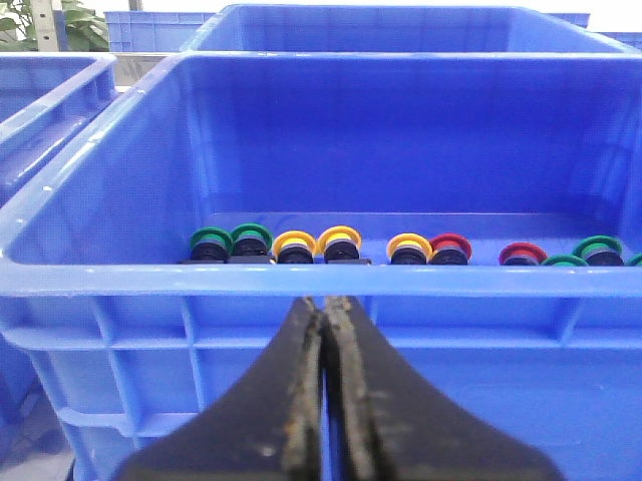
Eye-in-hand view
The image puts the point at column 230, row 259 at a depth of 38.7 centimetres.
The distance from the camera to the point at column 539, row 312 is 17.6 centimetres.
The straight-line distance between the point at column 230, row 259 and the point at column 201, row 322 is 21.5 centimetres.
The camera sees the point at column 373, row 421 at a depth of 6.4 centimetres.
Looking through the camera, the point at column 564, row 239 is about 46.9 centimetres away.
Measured in 3D, the distance from the point at column 373, row 421 to the point at column 38, row 319 is 15.4 centimetres.
